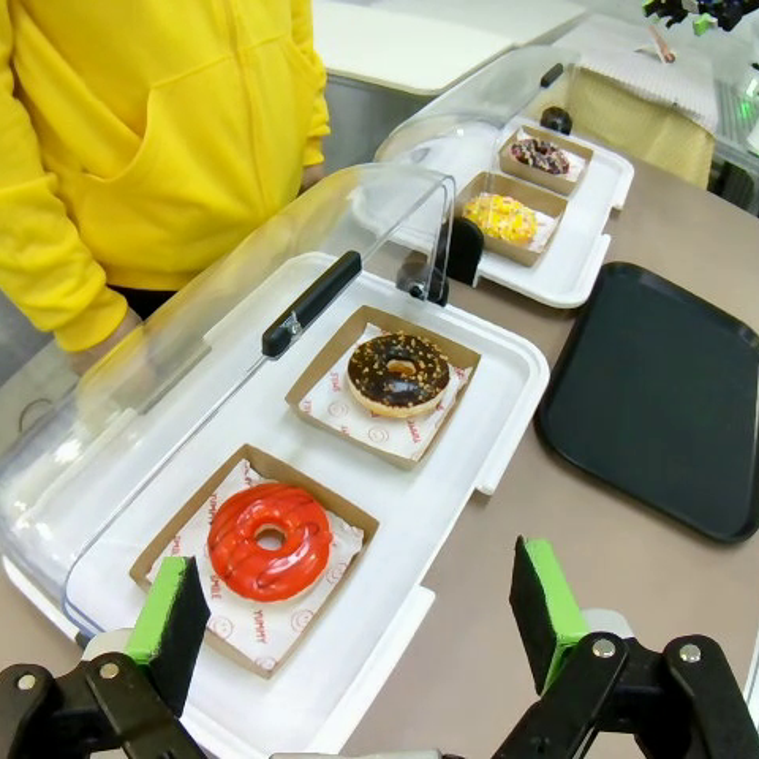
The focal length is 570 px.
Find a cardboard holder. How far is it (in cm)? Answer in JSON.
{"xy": [462, 356], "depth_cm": 53.9}
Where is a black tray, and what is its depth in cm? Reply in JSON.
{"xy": [655, 404], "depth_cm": 52.8}
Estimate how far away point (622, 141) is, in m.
1.100
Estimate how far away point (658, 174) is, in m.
0.844
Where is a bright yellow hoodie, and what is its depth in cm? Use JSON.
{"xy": [111, 141], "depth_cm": 47.6}
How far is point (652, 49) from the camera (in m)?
1.236
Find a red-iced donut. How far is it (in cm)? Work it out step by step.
Location: (261, 573)
Edge pixels: (210, 557), (328, 528)
Size in pixels = √((328 − 210)² + (557 − 528)²) = 122 px
Real size ≈ 8.9 cm
Distance from the camera = focal length × real size ÷ size in pixels = 570 × 8.9 ÷ 122 = 41.6 cm
